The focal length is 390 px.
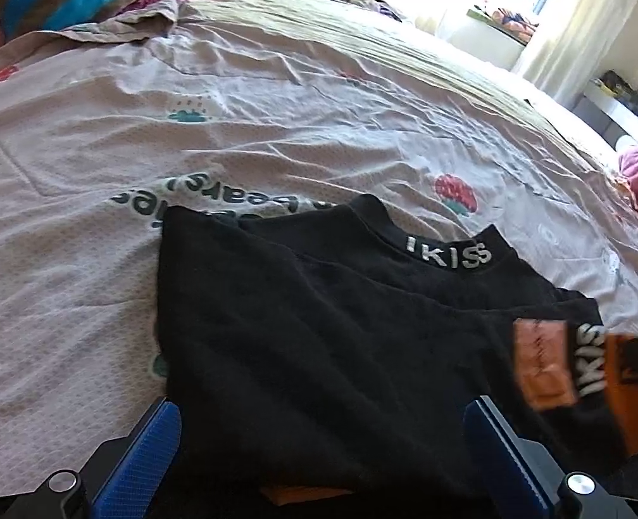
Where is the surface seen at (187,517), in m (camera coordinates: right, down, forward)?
(-0.050, 0.095, 0.116)

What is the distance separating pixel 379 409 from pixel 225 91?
374mm

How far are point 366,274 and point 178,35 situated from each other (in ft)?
1.667

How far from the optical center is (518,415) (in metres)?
0.202

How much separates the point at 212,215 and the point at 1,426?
7.08 inches

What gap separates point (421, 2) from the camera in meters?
2.226

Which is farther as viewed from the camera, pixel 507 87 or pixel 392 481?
pixel 507 87

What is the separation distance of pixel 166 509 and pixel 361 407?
0.313 feet

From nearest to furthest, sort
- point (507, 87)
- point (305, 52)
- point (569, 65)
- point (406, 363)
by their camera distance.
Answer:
point (406, 363), point (305, 52), point (507, 87), point (569, 65)

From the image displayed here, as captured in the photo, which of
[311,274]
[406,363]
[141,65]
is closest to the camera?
[406,363]

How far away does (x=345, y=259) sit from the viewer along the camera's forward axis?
258 mm

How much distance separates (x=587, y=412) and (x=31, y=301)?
34.4 centimetres

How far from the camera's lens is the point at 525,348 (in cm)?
23.5

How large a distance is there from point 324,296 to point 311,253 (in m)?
0.047

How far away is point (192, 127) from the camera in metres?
0.323

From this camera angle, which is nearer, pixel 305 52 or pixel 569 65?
pixel 305 52

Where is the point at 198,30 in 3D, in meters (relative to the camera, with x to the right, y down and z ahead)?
(-0.194, -0.381, 0.539)

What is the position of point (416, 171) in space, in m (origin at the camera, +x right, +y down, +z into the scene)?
(0.104, -0.096, 0.405)

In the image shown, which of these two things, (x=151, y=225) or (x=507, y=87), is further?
(x=507, y=87)

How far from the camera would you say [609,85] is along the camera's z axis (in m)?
2.241

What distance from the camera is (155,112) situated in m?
0.335

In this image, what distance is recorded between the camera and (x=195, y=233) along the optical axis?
0.692 ft

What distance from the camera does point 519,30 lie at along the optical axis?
2.236 meters
